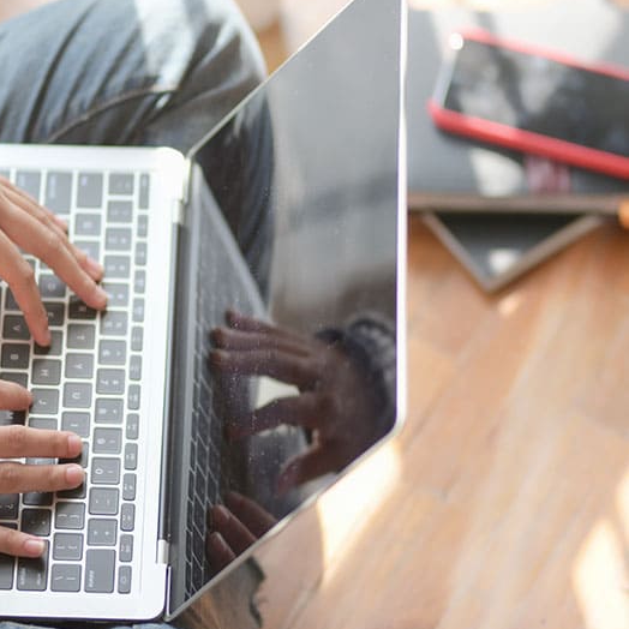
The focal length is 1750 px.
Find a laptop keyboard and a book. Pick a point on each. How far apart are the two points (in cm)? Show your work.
Laptop keyboard: pixel (71, 393), depth ≈ 105.5 cm
Book: pixel (505, 240), depth ≈ 133.5 cm
Gap across the image ≈ 34.5 cm
Depth gap = 133.5 − 105.5 = 28.0 cm
Straight-line distance = √(gap across the image² + depth gap²) = √(34.5² + 28.0²) = 44.4 cm
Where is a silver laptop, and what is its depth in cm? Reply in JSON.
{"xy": [150, 343], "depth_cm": 106.5}
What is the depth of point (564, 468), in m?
1.286
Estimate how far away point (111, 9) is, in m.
1.158
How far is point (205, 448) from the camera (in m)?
1.029
